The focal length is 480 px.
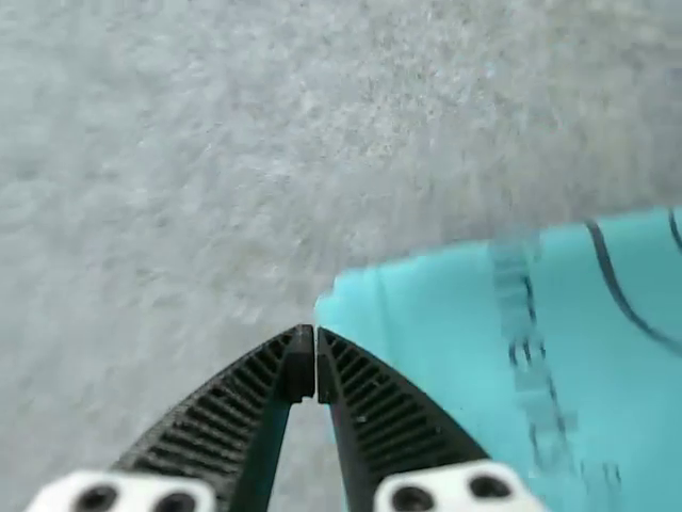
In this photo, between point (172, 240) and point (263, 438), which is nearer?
point (263, 438)

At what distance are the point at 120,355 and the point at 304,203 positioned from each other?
105 millimetres

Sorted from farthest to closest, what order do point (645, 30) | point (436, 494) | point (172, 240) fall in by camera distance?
1. point (172, 240)
2. point (645, 30)
3. point (436, 494)

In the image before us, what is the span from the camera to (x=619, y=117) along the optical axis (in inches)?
6.77

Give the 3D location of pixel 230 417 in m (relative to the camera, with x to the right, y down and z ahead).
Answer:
(-0.019, 0.032, 0.092)

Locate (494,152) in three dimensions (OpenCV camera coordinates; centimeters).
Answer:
(6.2, -3.7, 18.1)

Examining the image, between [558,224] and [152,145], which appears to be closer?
[558,224]

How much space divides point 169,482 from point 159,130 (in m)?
0.175

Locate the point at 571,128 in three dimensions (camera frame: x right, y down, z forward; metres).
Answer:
(0.087, -0.044, 0.175)

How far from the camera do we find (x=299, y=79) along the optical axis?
202 millimetres

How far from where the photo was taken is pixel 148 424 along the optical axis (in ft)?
0.680

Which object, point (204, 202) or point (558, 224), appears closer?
point (558, 224)

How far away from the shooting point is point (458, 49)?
18.7cm

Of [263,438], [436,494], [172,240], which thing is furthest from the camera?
[172,240]

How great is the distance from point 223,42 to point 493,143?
12.2 centimetres

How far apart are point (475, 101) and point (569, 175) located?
4.3cm

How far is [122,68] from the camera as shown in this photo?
223mm

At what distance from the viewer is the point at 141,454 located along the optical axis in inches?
3.22

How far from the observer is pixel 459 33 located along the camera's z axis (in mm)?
187

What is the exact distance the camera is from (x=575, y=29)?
0.177 meters

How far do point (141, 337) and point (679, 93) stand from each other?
0.227m

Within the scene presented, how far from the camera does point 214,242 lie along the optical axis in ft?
0.675

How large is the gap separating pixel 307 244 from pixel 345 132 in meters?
0.048
